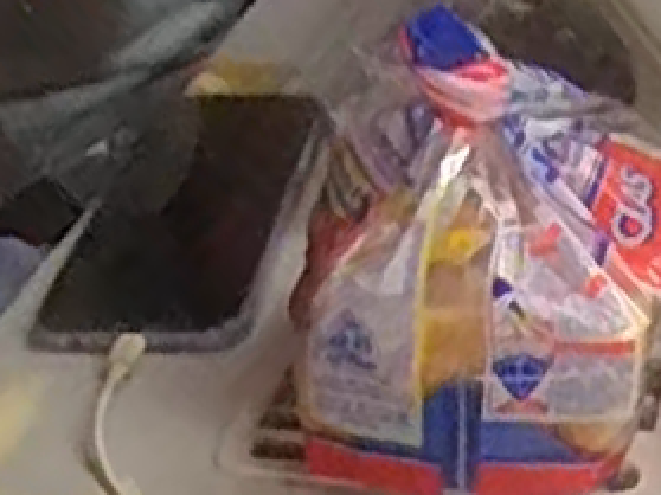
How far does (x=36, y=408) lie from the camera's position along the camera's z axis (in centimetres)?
52.4

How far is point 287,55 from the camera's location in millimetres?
730

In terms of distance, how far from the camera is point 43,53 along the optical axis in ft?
2.99

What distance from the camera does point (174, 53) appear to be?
955 millimetres

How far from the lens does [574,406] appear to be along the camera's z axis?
17.02 inches

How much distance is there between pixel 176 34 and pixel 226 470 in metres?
0.51

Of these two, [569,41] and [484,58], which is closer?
[484,58]

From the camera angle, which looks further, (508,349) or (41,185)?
(41,185)

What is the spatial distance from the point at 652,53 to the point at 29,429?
0.887 ft

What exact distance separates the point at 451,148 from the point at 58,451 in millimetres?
174

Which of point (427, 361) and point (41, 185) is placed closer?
point (427, 361)

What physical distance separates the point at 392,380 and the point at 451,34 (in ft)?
0.34

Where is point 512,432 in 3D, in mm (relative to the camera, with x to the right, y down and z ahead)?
(55, 55, 439)

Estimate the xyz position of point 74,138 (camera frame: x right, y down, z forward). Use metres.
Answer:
(-0.159, -0.068, 0.946)

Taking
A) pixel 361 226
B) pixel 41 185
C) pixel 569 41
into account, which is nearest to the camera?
pixel 361 226

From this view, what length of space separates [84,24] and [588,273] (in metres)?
0.55

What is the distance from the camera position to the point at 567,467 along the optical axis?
0.45 metres

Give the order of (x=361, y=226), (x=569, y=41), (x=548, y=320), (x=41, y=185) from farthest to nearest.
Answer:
(x=41, y=185), (x=569, y=41), (x=361, y=226), (x=548, y=320)

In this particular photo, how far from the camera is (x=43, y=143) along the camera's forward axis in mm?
950

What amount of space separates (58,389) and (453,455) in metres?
0.16

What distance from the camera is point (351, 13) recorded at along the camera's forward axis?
74.7 centimetres

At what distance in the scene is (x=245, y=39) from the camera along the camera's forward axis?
2.448 feet

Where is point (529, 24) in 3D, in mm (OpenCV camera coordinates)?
(78, -88, 579)
